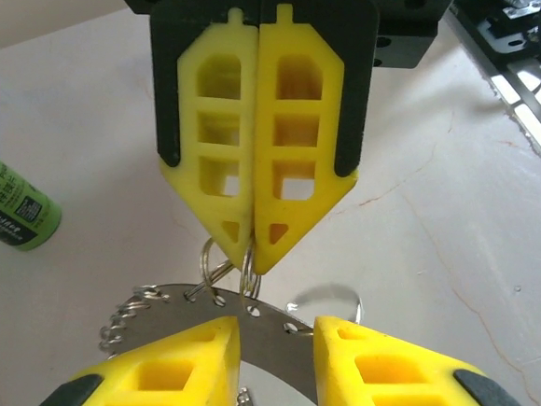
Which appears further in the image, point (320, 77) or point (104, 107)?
point (104, 107)

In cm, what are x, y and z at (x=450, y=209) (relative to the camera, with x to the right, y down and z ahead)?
(11.6, 0.4, 23.5)

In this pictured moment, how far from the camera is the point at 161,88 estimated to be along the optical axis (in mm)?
87

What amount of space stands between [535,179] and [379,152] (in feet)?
0.33

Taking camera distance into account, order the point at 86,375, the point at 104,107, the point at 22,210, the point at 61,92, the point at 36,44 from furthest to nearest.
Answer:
1. the point at 36,44
2. the point at 61,92
3. the point at 104,107
4. the point at 22,210
5. the point at 86,375

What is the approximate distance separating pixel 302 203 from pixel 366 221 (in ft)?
0.54

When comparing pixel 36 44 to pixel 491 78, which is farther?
pixel 36 44

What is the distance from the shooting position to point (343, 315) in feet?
0.70

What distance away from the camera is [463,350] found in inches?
7.46

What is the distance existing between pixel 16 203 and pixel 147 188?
9.8 cm

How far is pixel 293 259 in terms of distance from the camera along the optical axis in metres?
0.24

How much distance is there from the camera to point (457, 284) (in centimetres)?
20.8

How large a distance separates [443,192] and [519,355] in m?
0.10

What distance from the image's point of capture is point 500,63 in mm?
295

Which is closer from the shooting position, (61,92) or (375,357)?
(375,357)

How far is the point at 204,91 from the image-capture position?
0.09 meters

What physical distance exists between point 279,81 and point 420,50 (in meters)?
0.07

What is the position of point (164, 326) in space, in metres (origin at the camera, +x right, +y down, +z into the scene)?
(-0.036, 0.042, 0.124)

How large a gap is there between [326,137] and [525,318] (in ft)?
0.58

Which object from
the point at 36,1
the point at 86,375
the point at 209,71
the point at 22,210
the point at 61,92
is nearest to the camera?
the point at 86,375

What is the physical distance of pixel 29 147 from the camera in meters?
0.40

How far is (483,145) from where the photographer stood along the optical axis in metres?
0.26

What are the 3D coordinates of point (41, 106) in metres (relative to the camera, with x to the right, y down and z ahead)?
(-0.279, -0.117, 0.441)
